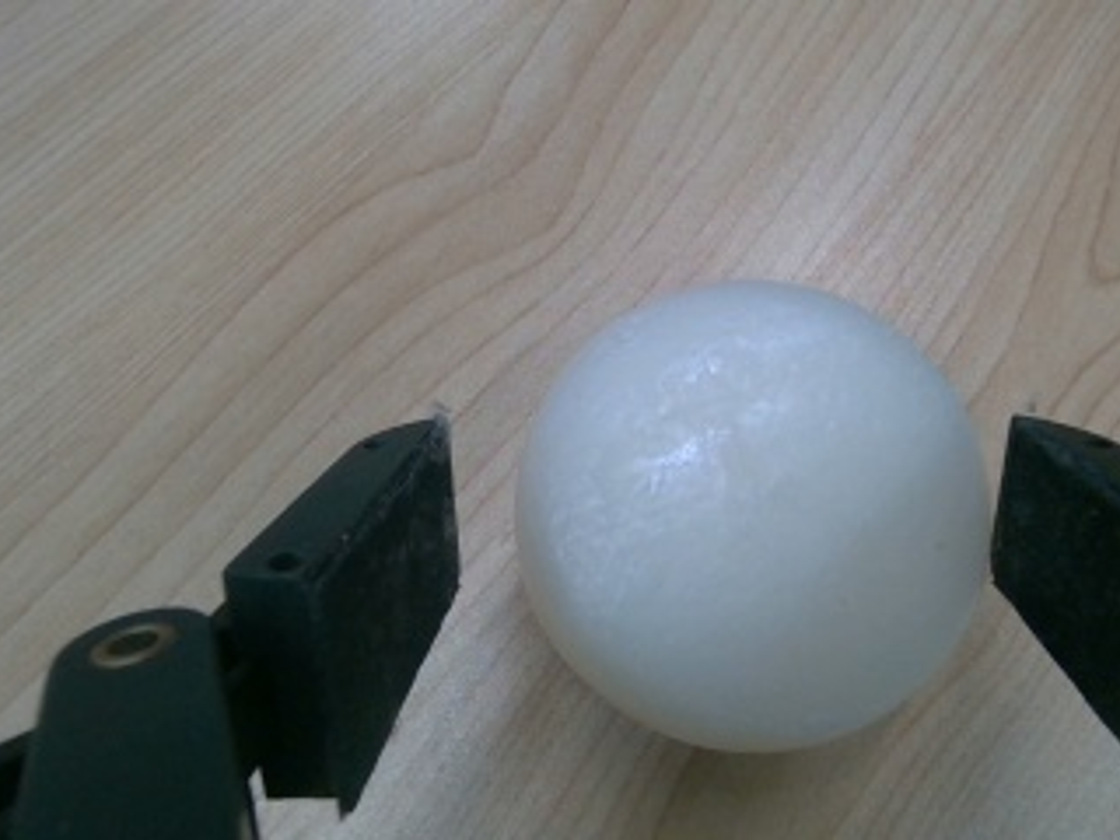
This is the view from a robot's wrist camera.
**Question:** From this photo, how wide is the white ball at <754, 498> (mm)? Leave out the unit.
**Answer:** 61

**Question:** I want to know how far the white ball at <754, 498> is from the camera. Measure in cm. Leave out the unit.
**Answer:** 9.5

